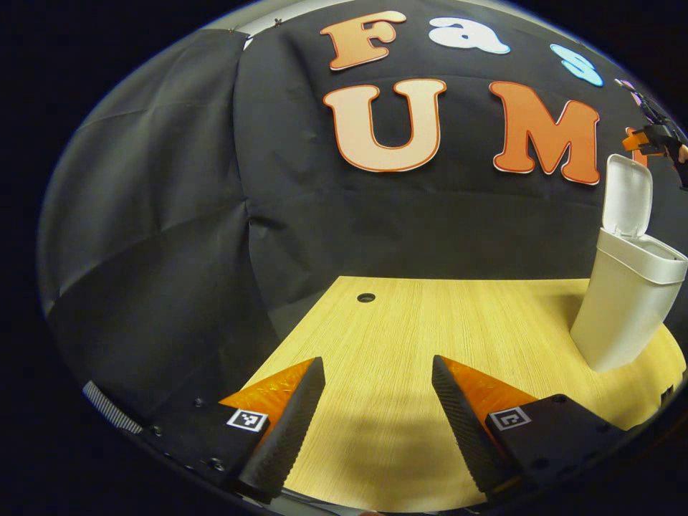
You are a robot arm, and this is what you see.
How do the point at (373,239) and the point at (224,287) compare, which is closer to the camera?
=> point at (224,287)
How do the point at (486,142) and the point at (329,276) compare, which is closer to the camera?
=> point at (486,142)
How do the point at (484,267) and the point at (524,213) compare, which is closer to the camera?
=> point at (524,213)
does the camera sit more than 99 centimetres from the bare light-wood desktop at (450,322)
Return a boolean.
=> false
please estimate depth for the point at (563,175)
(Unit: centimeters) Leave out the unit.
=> 38.8
